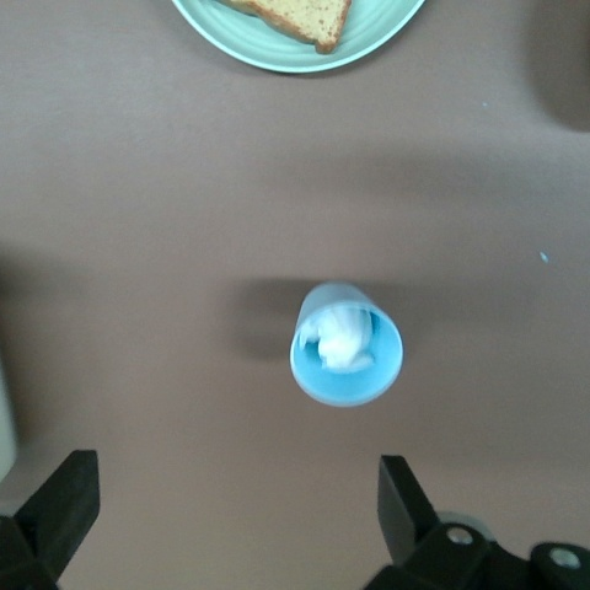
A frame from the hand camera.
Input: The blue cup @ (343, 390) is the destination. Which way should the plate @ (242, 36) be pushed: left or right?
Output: right
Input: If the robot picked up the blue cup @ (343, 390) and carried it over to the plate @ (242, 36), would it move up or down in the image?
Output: up
